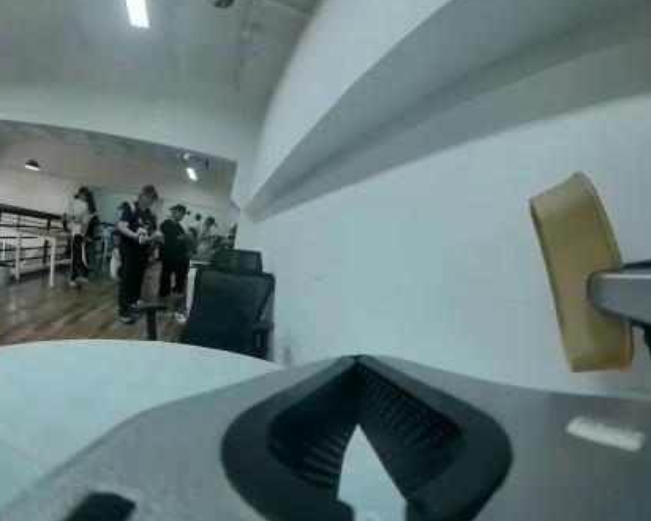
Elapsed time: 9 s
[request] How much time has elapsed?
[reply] 9 seconds
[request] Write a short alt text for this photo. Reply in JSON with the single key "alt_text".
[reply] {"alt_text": "Wide-angle view over a black gripper toward a room with a wooden floor, people in dark clothes and a white wall"}
[request] From the camera, how far is the office chair seen at (228, 305)?
[reply] About 1.43 m from the camera.
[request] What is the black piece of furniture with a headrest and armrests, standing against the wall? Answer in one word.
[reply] Chair
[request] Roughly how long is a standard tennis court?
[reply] A standard tennis court is about 23.8 metres (78 feet) long.
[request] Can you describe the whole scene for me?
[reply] A black gripper is in the foreground by a pale table, with a tan object held by a grey arm at the right beside a white wall. In the background on the left, several people in dark clothes and caps stand on a wooden floor under ceiling lights.
